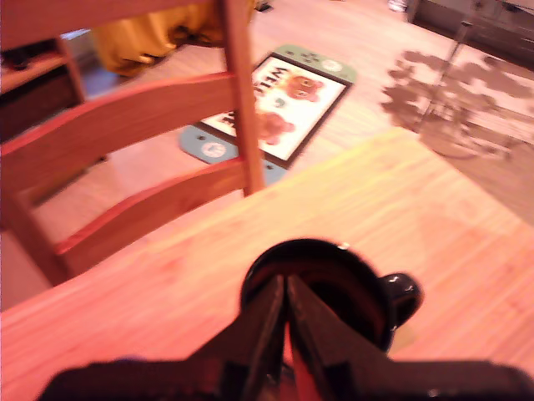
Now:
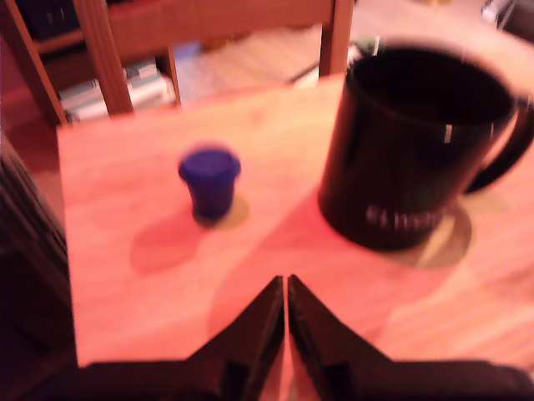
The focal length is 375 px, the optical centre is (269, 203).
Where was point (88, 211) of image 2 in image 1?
out of view
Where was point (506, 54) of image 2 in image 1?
[418, 48]
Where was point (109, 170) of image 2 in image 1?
[19, 381]
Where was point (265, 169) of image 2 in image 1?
[185, 340]
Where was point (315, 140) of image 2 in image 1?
[232, 289]
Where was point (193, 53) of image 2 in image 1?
[111, 86]
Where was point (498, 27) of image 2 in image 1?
[407, 21]
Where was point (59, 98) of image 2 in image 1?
out of view
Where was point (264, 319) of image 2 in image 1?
on the gripper
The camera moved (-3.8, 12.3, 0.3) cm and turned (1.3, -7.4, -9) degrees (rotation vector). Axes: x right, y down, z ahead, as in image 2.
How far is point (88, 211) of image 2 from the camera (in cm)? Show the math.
In image 1: out of view, so can't triangulate
Estimated depth ≈ 24.3 cm
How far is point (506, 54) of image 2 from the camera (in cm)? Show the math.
In image 1: (418, 48)
Lens distortion: small
With the camera's turn undone = (418, 48) rotated by (-1.3, 7.4, 9) degrees = (499, 78)
Parallax in y = 78 − 54 = 24 px
Pixels from centre = 78 − 203 = -125 px
Depth = (focal length × move down − pixels from centre × move ahead) / parallax = (375 × 12.3 − (-125) × 0.3) / 24 = (4612.5 − (-37.5)) / 24 = 4650 / 24 = 193.8 cm
